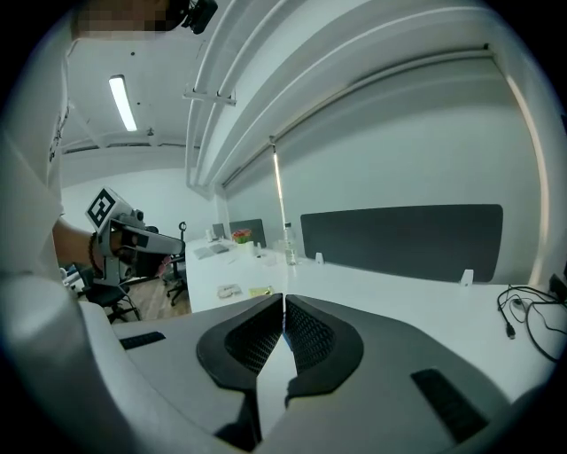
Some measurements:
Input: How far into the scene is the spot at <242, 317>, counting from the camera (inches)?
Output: 2.8 in
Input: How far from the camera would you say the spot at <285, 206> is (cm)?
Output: 121.9 cm
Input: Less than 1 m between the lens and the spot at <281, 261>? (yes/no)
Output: yes
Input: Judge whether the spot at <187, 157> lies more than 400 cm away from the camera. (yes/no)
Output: no
